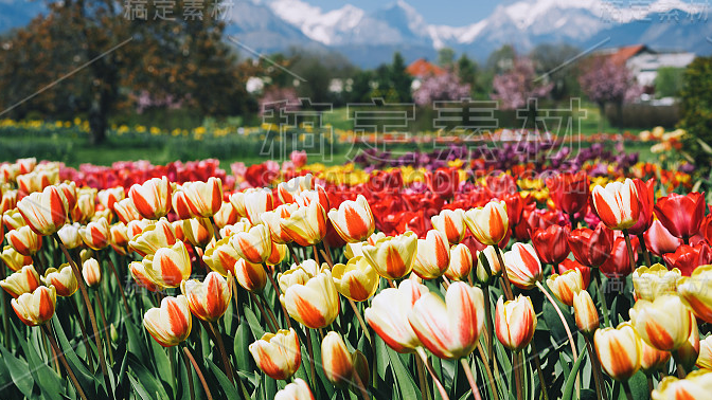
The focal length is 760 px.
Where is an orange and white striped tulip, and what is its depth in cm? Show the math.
Location: (449, 321)
Edge pixels: (423, 345), (480, 291)
Apparent span = √((480 - 423)² + (345 - 291)²) = 79 px
True span ≈ 7.7 cm
Depth = focal length · true span / apparent span = 760 · 7.7 / 79 = 74.1 cm
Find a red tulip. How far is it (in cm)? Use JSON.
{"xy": [691, 257], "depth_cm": 96.9}
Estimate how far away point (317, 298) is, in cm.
84.9
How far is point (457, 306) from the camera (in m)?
0.745
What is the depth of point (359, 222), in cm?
100.8
